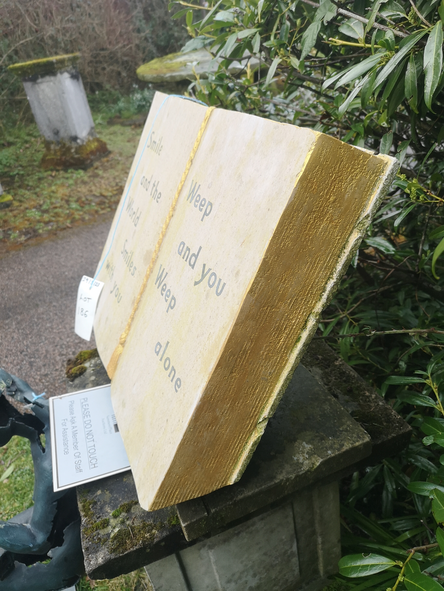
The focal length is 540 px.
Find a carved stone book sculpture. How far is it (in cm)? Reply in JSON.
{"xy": [221, 282], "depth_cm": 63.9}
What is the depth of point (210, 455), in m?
0.659
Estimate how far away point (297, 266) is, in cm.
60.1
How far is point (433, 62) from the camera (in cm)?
64.9
